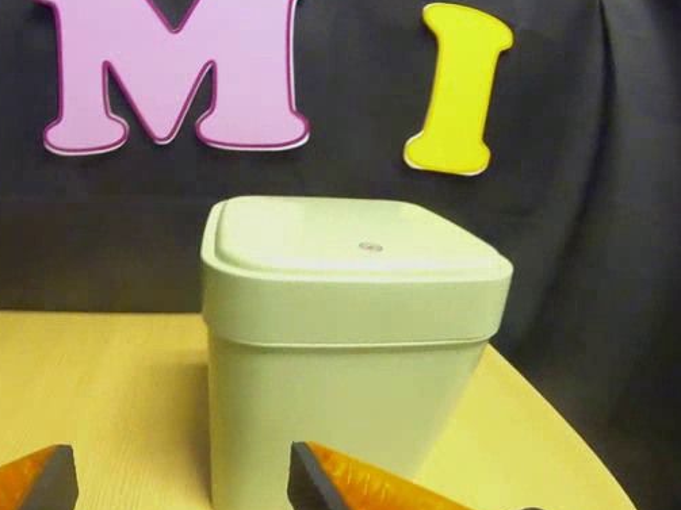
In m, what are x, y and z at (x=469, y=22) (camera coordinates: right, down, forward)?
(0.233, -0.380, 0.547)

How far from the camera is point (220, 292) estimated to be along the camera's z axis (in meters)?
0.24

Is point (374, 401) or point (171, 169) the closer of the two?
point (374, 401)

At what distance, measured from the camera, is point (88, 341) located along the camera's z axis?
590 millimetres

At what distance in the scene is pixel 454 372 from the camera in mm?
283

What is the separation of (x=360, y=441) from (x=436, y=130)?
0.51 m

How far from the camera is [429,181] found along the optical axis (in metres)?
0.68

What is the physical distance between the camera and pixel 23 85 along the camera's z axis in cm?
41.1

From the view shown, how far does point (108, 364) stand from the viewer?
544mm

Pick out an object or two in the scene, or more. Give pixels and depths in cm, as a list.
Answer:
- pale green desktop garbage bin (344,352): 25.5 cm
- wooden desktop (67,406): 43.7 cm

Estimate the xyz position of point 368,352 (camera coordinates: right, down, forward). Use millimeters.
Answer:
(20, 65, 259)

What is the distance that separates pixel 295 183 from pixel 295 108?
0.12 m

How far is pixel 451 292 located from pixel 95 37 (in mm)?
511

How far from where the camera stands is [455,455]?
0.46 meters

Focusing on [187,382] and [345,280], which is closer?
[345,280]

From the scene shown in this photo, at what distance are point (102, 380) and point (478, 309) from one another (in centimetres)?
50.0

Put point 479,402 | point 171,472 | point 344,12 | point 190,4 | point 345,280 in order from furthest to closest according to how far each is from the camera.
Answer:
point 479,402, point 344,12, point 190,4, point 171,472, point 345,280

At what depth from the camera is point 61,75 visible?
1.389 feet
